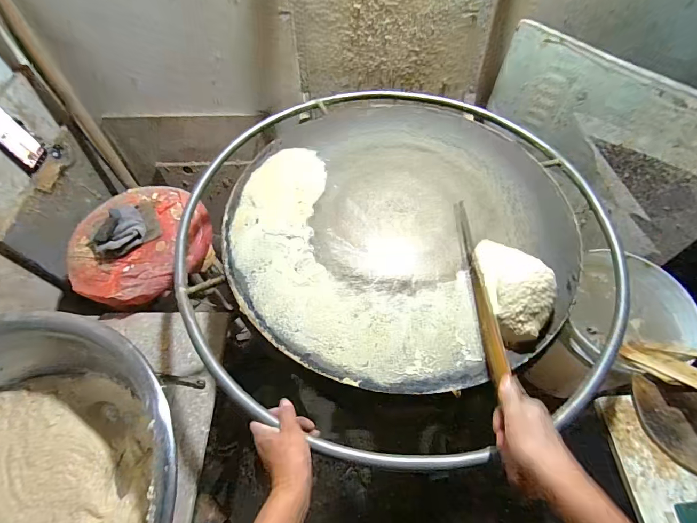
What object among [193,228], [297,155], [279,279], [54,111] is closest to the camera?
[279,279]

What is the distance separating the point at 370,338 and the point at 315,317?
91 mm

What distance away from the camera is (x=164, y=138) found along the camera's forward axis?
3.657ft

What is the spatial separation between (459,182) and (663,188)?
1.688 feet

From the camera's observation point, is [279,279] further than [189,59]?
No

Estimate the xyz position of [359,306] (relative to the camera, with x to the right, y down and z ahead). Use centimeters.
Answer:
(1.8, 7.2, 56.8)

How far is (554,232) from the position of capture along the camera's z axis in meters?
0.628

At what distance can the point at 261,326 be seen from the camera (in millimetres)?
554

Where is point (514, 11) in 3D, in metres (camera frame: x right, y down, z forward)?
(0.398, -0.601, 0.857)

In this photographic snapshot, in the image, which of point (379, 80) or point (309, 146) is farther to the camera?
point (379, 80)

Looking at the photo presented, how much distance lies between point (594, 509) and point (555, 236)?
42.7 cm

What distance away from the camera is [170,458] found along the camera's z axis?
49.2cm

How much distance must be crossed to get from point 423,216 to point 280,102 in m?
0.625

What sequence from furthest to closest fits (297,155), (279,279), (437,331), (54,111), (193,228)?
(54,111), (193,228), (297,155), (279,279), (437,331)

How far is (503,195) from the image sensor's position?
689 millimetres

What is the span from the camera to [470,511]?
1056 mm

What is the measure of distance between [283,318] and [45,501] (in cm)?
50.8

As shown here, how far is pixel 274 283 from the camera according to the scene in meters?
0.595

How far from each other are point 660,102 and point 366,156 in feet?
2.039

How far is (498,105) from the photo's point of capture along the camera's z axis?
3.335 ft

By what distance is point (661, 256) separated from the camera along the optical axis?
879 millimetres

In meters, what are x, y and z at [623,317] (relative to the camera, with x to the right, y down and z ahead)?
(0.452, 0.092, 0.586)

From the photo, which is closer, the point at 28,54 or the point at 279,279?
the point at 279,279
